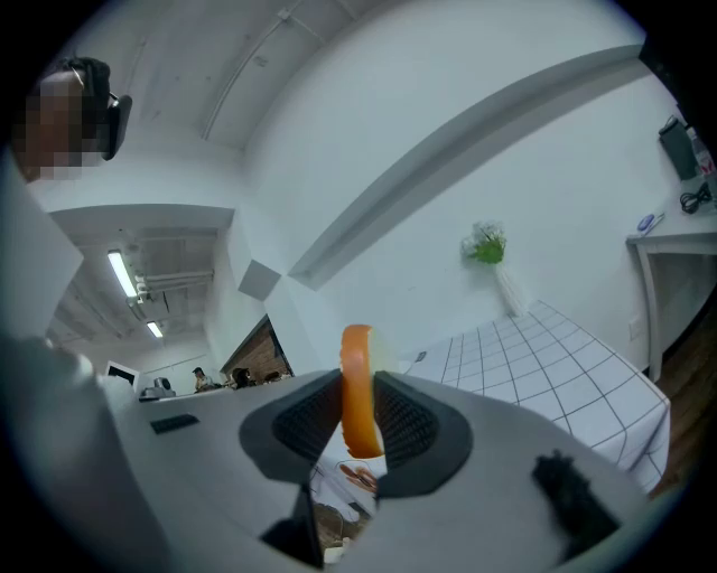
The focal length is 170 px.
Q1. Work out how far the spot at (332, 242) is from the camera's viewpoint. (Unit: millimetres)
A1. 917 millimetres

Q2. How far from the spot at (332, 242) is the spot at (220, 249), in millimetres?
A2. 2207 millimetres

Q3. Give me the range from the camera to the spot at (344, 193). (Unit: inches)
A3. 27 inches

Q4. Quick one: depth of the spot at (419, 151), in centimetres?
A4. 53 centimetres

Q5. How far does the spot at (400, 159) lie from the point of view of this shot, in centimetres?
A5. 54 centimetres

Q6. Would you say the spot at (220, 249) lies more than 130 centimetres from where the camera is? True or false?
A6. True

